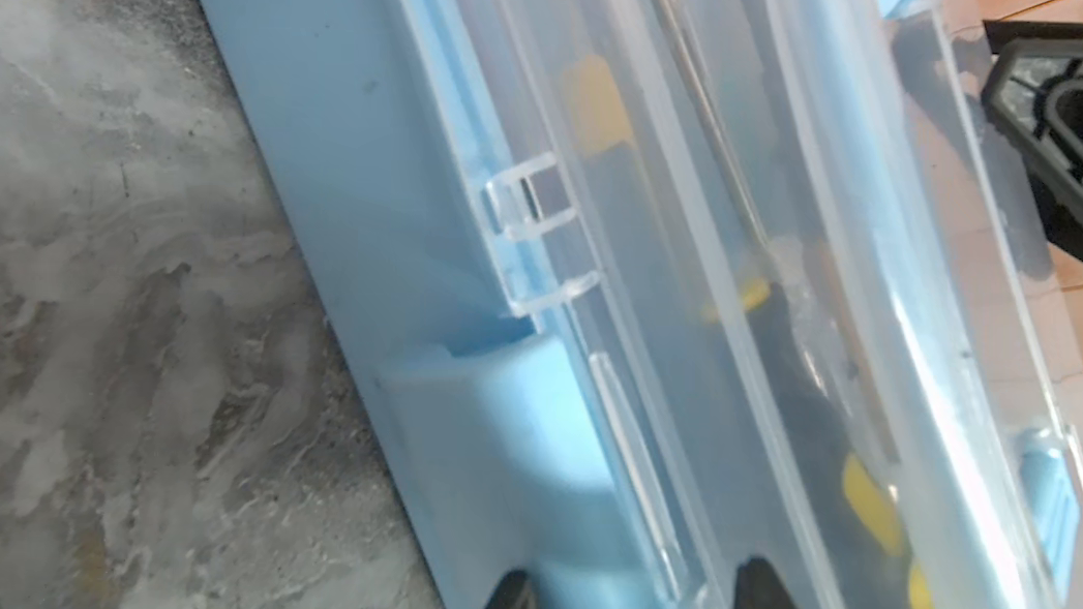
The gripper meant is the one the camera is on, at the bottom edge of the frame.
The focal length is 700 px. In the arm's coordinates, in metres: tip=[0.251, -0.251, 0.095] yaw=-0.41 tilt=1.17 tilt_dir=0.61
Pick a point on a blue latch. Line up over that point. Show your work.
Blue latch: pixel (576, 509)
Where the gripper would land: (300, 592)
Gap right in the image ≈ -0.001 m
Gap up in the image ≈ 0.012 m
Image right, in the arm's axes = (cos(yaw), sin(yaw)) = (cos(-0.41), sin(-0.41)) = (0.917, -0.399)
Image up, in the arm's axes = (-sin(yaw), cos(yaw)) = (0.399, 0.917)
Move = gap right * image right + gap up * image up = -0.001 * (0.917, -0.399) + 0.012 * (0.399, 0.917) = (0.004, 0.011) m
Target = tip + move = (0.251, -0.251) + (0.004, 0.011) = (0.255, -0.240) m
Distance to move = sqrt(0.004^2 + 0.011^2) = 0.012 m
Lined up to begin with (within 0.02 m)? 0.012 < 0.02, so yes
